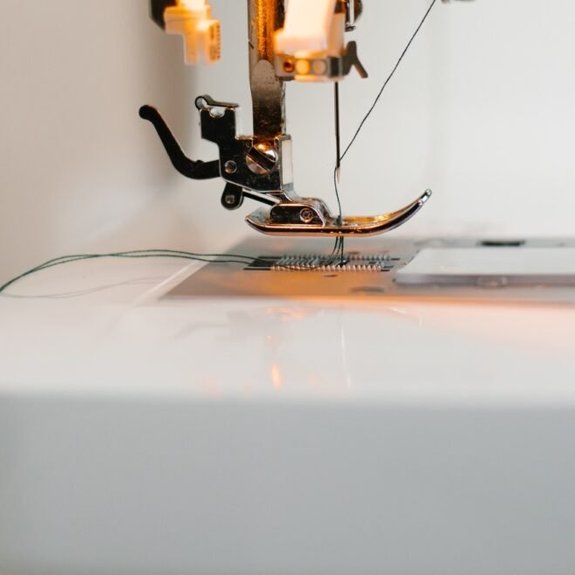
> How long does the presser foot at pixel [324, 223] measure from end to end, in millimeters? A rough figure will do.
33 mm
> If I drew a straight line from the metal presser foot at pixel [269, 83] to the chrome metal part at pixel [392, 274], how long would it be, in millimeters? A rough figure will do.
44 mm
